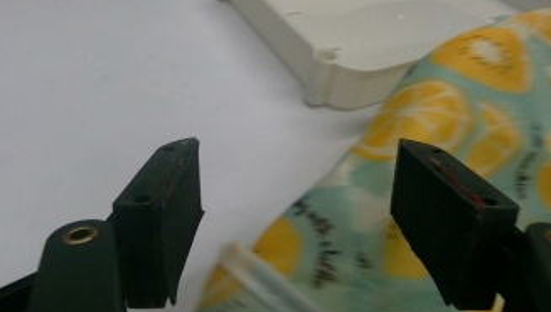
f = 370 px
Identify the one closer to the camera: the spot at x=191, y=150 or the spot at x=287, y=75. Answer in a sentence. Answer: Between the spot at x=191, y=150 and the spot at x=287, y=75, the one closer to the camera is the spot at x=191, y=150.
The spot at x=113, y=248 — depth? Answer in a sentence. Answer: Along the camera's viewing axis, the spot at x=113, y=248 is 6.1 cm out.
So how far away from us is the spot at x=413, y=188 in this picture? Answer in a sentence. Answer: Seen from the camera, the spot at x=413, y=188 lies at a depth of 9.0 cm.
From where this photo was taken, how far away is the spot at x=154, y=39? Answer in a sentence. Answer: Relative to the camera, the spot at x=154, y=39 sits at a depth of 28.4 cm.
What is the depth value of the spot at x=482, y=306? Answer in a sentence. Answer: The spot at x=482, y=306 appears at a camera distance of 7.5 cm.
distance the spot at x=191, y=150 and the spot at x=12, y=7
Answer in a sentence. Answer: Going straight from the spot at x=191, y=150 to the spot at x=12, y=7 covers 30.4 cm.
